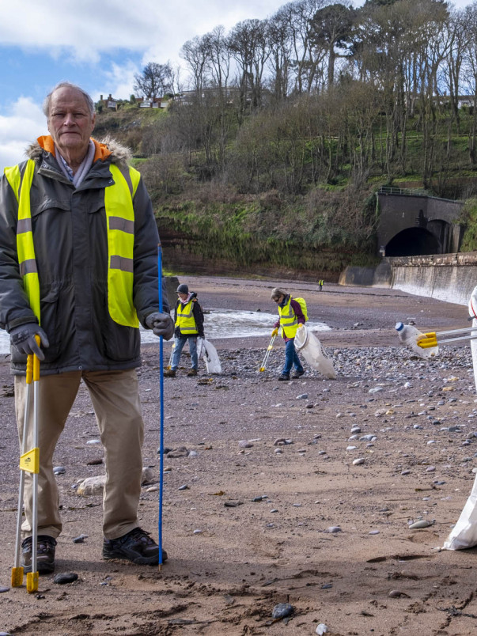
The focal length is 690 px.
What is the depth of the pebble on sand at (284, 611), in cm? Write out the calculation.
Edges: (271, 614), (295, 608)
Actual span: about 9.1 cm
Apparent span = sqrt((295 - 271)^2 + (614 - 608)^2) = 25 px
Distance from the camera = focal length * actual span / apparent span = 690 * 9.1 / 25 = 251.2 cm
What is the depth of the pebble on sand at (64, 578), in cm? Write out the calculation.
Edges: (53, 579), (78, 576)
Actual span: about 11.0 cm
Apparent span = sqrt((78 - 53)^2 + (579 - 576)^2) = 25 px
Distance from the camera = focal length * actual span / apparent span = 690 * 11.0 / 25 = 303.6 cm
